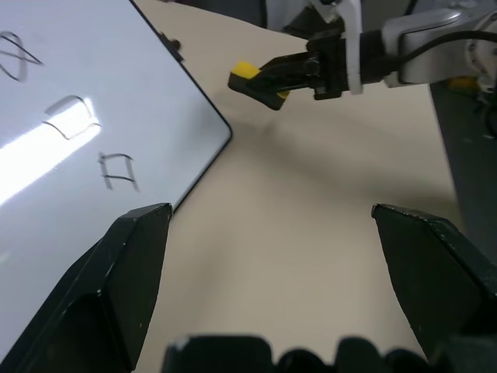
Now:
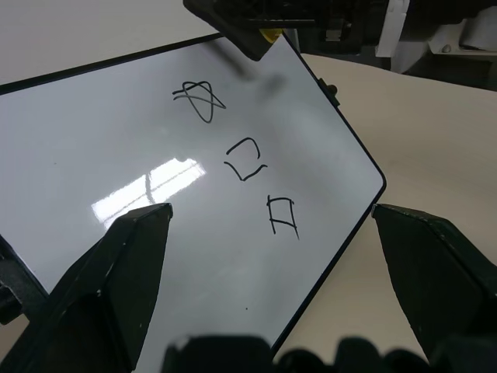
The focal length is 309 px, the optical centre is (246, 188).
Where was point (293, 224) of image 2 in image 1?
[131, 178]
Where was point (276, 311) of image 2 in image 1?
hidden
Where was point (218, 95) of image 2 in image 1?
[30, 49]
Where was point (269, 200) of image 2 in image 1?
[102, 156]
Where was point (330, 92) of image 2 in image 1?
[173, 48]
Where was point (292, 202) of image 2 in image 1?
[130, 158]
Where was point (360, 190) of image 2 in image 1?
[205, 142]
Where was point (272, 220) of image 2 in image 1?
[106, 176]
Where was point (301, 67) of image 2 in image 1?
[138, 20]
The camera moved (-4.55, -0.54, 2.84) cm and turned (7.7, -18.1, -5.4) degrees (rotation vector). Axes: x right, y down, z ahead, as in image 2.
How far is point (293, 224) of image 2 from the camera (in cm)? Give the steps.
Match in image 1: (131, 178)
Lens distortion: small
Corrected for the turn = (131, 178) rotated by (-7.7, 18.1, 5.4) degrees = (233, 214)
Parallax in x = 233 - 293 = -60 px
Pixels from centre = 233 - 246 = -13 px
Depth = (focal length · move right - pixels from centre · move ahead) / parallax = (309 · (-4.55) - (-13) · 2.84) / (-60) = (-1405.95 - (-36.92)) / (-60) = -1369.03 / (-60) = 22.8 cm
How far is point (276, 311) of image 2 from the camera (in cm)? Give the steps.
Match in image 1: hidden, so can't triangulate
Depth by eye ≈ 19.4 cm
